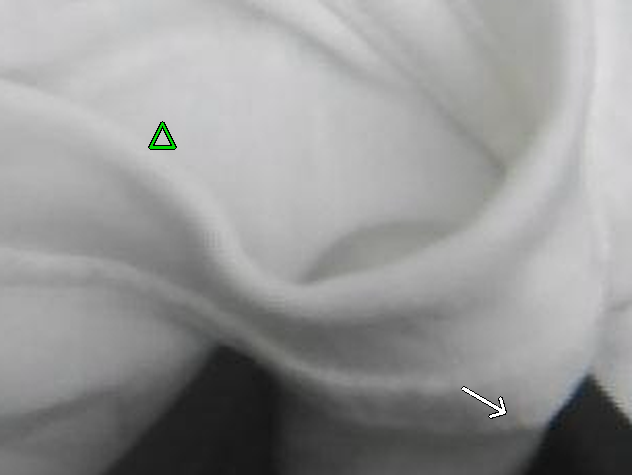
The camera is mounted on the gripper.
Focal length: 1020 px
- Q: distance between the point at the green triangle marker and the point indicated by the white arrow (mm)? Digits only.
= 46
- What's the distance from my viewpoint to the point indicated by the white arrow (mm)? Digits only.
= 104
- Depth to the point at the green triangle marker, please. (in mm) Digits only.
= 110
